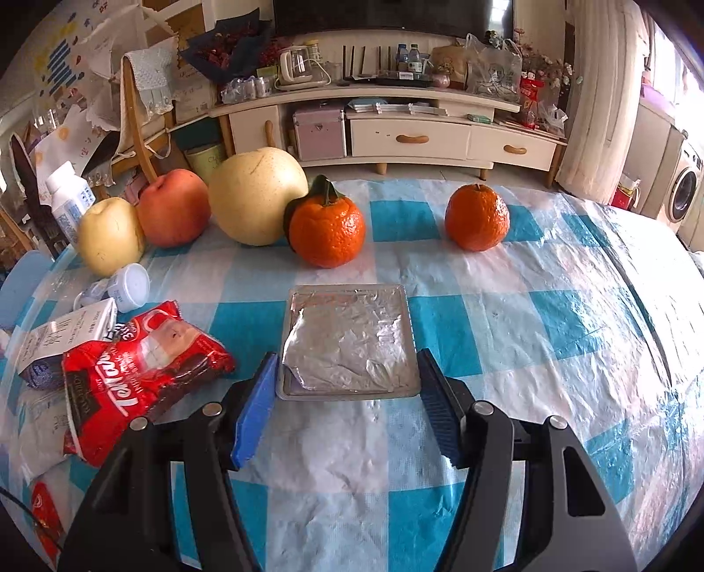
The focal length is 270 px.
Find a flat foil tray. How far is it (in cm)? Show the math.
Pixel: (348, 339)
Opposite edges: (281, 342), (414, 342)
Apparent size = 414 - 281 = 133 px
Real size ≈ 6.1 cm
Depth = focal length * real size / apparent size = 270 * 6.1 / 133 = 12.4 cm
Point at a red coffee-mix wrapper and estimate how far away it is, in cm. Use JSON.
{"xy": [141, 365], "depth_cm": 11.3}
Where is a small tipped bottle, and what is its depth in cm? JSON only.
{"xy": [128, 285], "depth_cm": 15.6}
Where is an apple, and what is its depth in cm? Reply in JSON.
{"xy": [174, 206], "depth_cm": 19.1}
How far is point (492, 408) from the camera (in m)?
0.069
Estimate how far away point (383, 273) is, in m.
0.184
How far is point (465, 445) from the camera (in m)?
0.062
